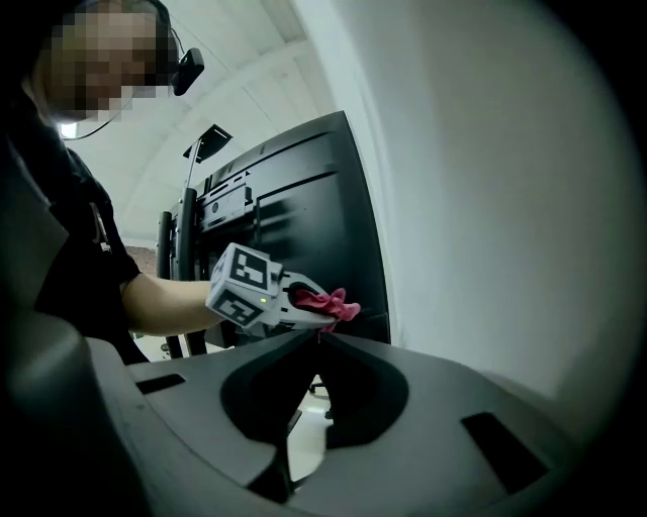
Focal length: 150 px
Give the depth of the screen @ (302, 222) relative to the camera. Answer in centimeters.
34.0
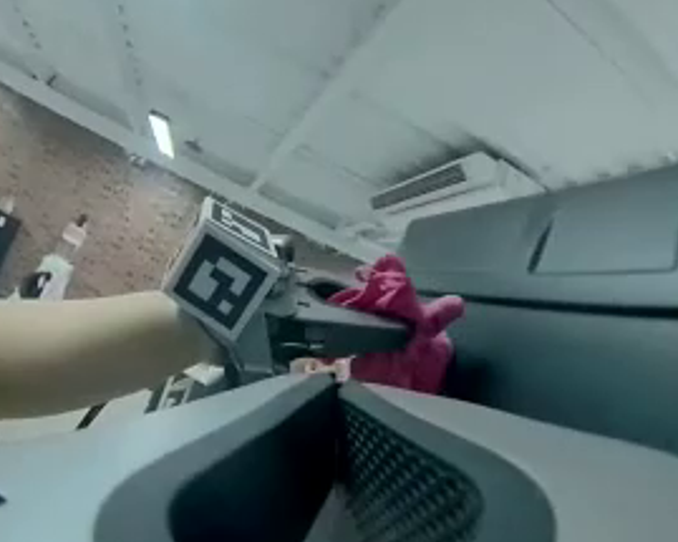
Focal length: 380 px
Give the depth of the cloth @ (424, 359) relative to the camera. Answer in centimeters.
32.3
